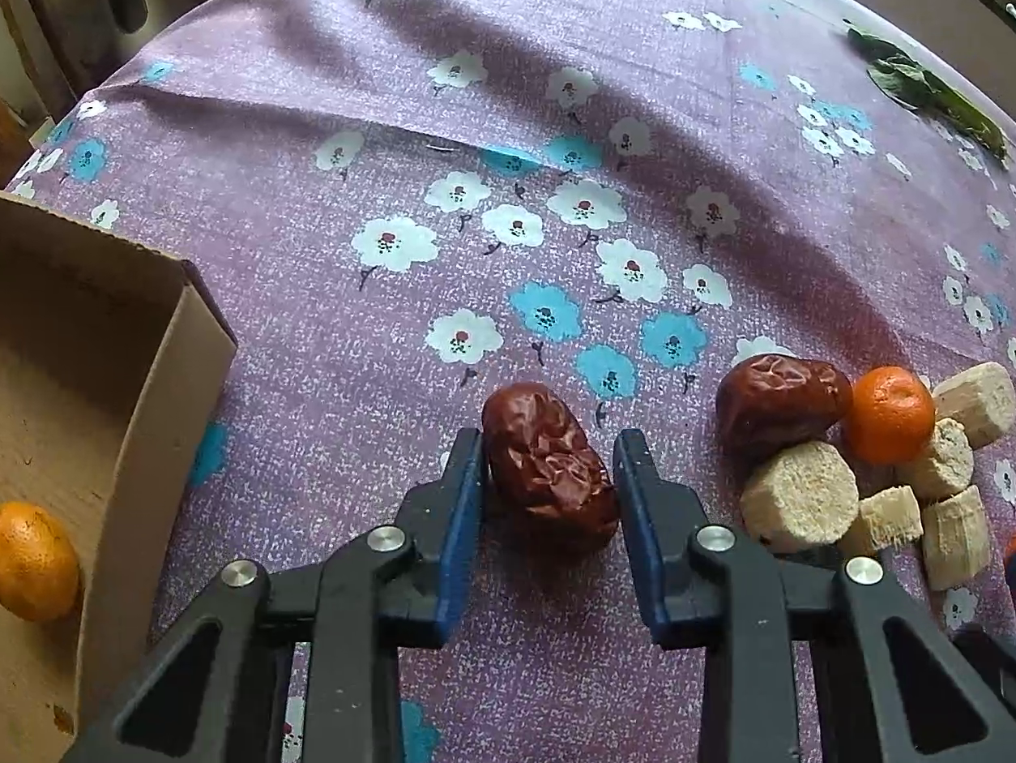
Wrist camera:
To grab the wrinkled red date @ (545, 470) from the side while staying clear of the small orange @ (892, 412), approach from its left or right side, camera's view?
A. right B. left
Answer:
B. left
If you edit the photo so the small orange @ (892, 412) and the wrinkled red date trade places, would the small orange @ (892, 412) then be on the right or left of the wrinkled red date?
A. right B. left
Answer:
B. left
